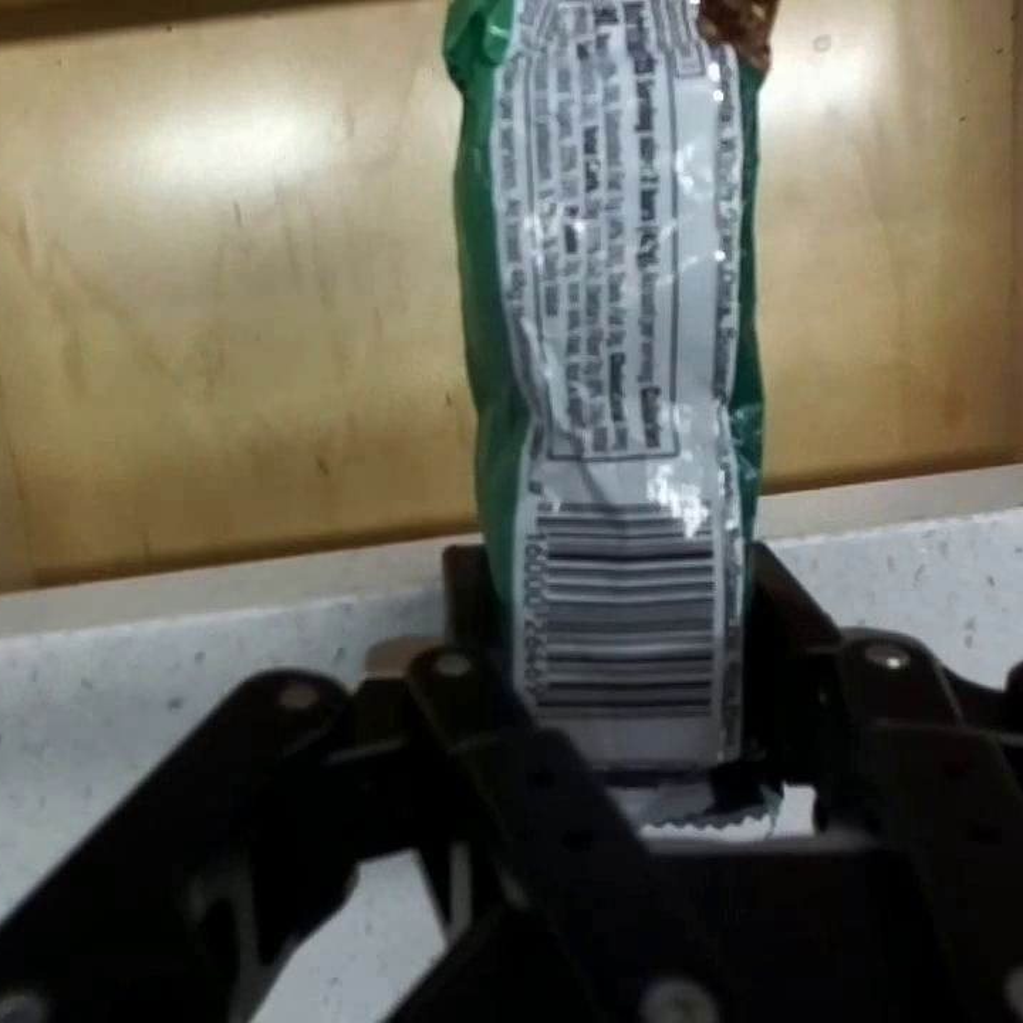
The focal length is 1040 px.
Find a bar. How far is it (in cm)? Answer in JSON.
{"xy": [624, 284], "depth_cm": 13.7}
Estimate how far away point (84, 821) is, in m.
0.213
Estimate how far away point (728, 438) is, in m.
0.141
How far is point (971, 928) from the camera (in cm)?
7.5
